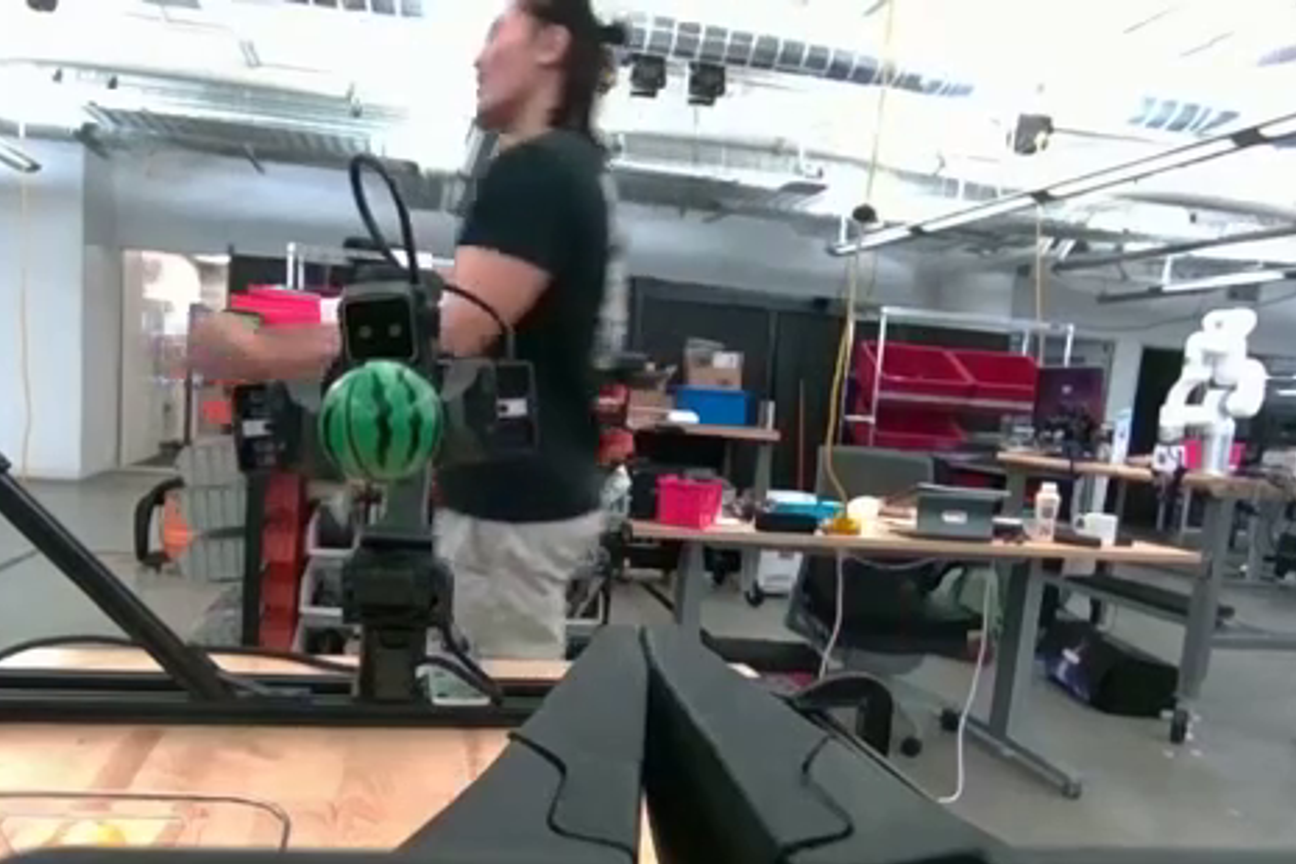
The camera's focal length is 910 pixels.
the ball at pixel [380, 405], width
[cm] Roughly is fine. Probably around 6 centimetres.
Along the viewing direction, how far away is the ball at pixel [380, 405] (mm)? 445 millimetres.
